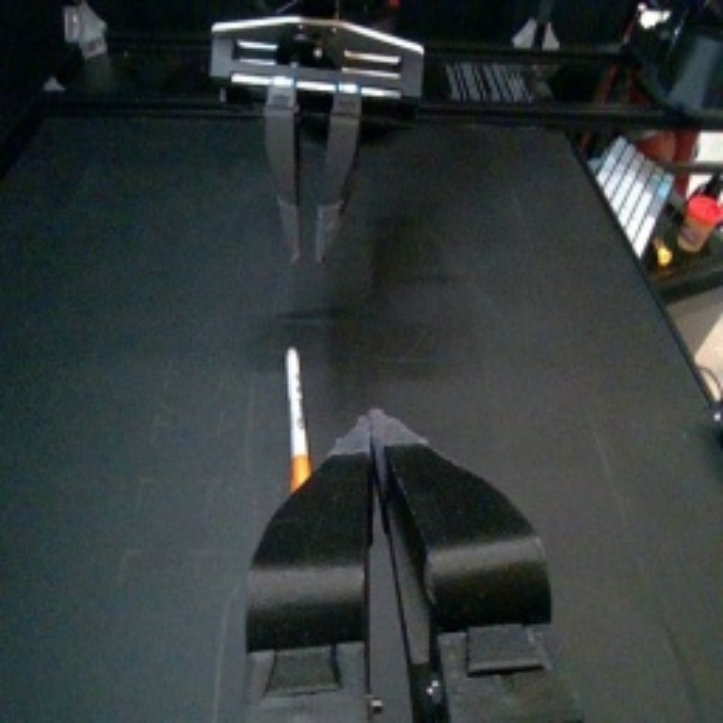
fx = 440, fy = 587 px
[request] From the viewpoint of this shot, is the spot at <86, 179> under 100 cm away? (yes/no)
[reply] yes
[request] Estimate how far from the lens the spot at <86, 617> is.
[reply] 29.0 cm
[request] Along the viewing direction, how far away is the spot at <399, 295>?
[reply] 45.8 cm
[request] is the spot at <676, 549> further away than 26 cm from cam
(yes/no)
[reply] yes
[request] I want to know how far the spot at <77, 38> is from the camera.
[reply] 72.7 cm
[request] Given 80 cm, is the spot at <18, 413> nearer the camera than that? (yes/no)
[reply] yes
